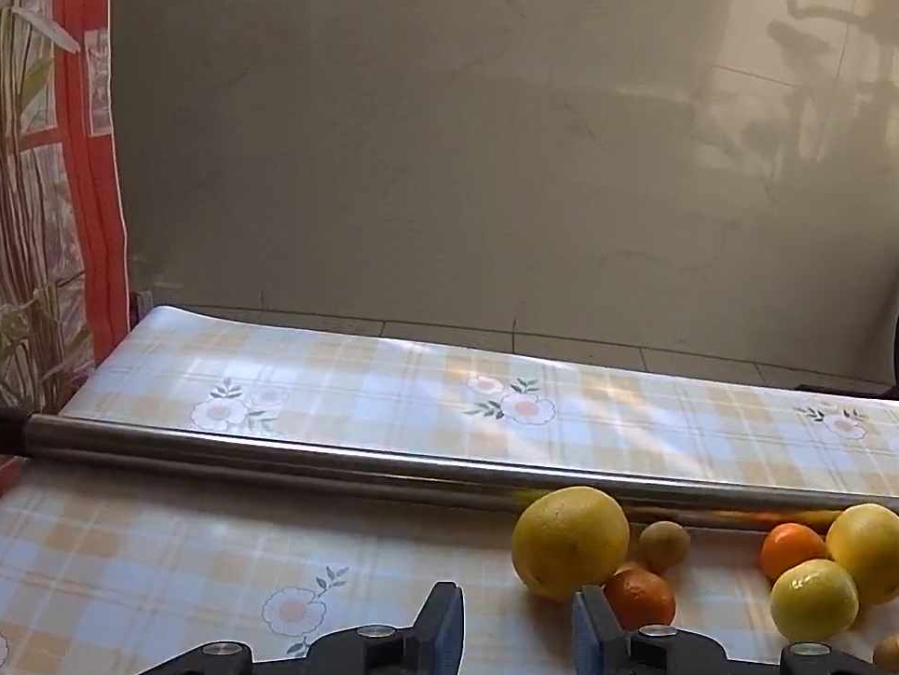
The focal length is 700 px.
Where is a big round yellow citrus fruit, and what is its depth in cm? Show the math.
Pixel: (570, 539)
Opposite edges: (514, 567), (624, 514)
Apparent size = sqrt((624 - 514)^2 + (567 - 514)^2) = 122 px
Real size ≈ 6.1 cm
Distance = focal length * real size / apparent size = 700 * 6.1 / 122 = 35.0 cm
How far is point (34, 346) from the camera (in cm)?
72.0
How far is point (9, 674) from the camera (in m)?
0.255
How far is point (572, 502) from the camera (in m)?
0.340
